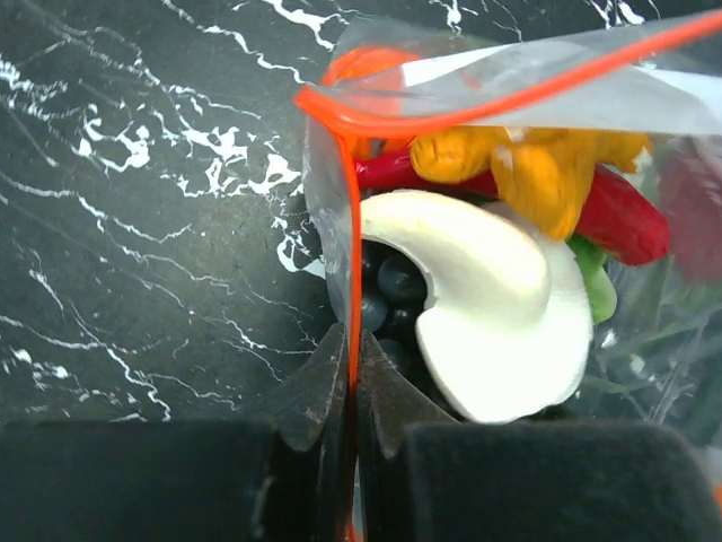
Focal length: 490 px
Quick check: how far is the spot at (x=107, y=409) from the spot at (x=236, y=33)?
A) 9.4 inches
B) 4.9 inches

A)

I'd like to know which is nearer the camera: the spot at (x=236, y=33) or the spot at (x=684, y=466).
A) the spot at (x=684, y=466)
B) the spot at (x=236, y=33)

A)

Determine the additional camera distance of the spot at (x=107, y=409) over the spot at (x=549, y=176).
A) 13.2 inches
B) 6.3 inches

B)

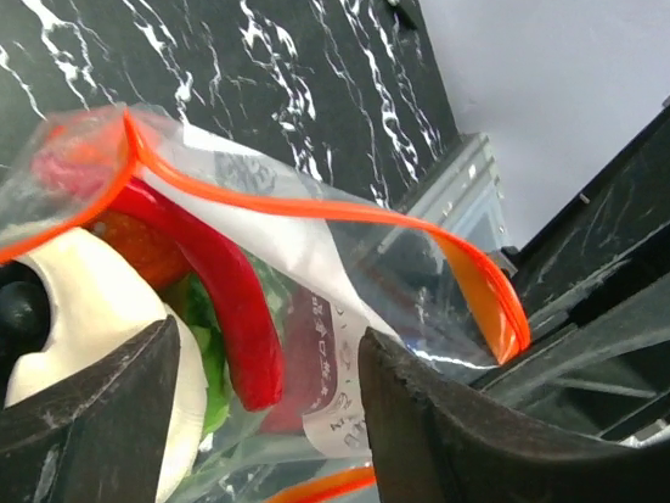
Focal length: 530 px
Quick check: how far is the spot at (x=474, y=151) from the spot at (x=71, y=71)?
A) 10.1 inches
B) 20.0 inches

B)

I'd like to know which is nearer the camera: the spot at (x=623, y=492) or the spot at (x=471, y=376).
A) the spot at (x=623, y=492)
B) the spot at (x=471, y=376)

A)

Determine the additional camera distance of the spot at (x=474, y=151) over the spot at (x=71, y=71).
A) 15.2 inches
B) 7.4 inches

A)

